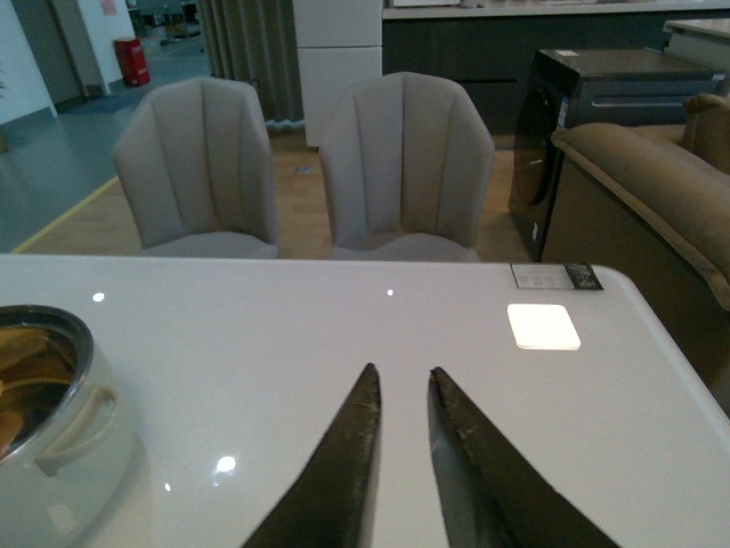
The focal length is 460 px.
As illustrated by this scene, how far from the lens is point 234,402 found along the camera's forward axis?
551mm

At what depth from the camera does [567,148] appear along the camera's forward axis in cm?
167.7

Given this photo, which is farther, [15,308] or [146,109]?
[146,109]

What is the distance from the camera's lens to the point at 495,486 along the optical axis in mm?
66

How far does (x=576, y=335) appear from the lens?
649mm

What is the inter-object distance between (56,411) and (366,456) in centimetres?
37.7

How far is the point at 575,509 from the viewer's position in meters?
0.06

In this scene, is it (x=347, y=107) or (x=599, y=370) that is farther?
(x=347, y=107)

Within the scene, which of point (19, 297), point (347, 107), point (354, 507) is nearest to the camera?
point (354, 507)

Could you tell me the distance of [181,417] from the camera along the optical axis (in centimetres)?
52.9

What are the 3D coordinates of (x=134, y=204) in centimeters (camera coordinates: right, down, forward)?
(-68.8, -22.2, 134.3)

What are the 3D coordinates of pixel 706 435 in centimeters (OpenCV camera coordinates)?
(38.7, 17.7, 51.0)

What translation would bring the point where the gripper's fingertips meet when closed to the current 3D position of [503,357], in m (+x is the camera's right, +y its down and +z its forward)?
(0.179, 0.084, 0.513)

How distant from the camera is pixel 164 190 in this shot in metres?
1.36

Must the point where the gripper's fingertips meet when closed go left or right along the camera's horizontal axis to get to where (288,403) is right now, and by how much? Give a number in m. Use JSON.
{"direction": "left", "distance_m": 0.101}

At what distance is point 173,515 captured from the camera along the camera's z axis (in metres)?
0.43

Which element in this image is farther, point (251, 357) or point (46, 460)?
point (251, 357)

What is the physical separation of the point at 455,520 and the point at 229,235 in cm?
148.7

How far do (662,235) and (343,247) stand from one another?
85.5 cm

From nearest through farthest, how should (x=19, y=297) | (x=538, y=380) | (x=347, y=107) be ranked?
(x=538, y=380) → (x=19, y=297) → (x=347, y=107)

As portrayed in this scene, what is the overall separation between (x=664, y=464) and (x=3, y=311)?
27.95 inches

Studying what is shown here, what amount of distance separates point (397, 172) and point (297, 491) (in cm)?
132.5

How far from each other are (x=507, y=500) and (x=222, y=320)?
26.26 inches

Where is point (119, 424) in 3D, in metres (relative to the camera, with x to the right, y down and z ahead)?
(-0.219, 0.129, 0.401)

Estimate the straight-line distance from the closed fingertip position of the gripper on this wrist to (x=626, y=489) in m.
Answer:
0.48

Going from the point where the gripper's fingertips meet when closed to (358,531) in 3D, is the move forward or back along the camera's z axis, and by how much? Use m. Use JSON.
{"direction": "back", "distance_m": 0.039}

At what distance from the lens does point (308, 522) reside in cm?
5.9
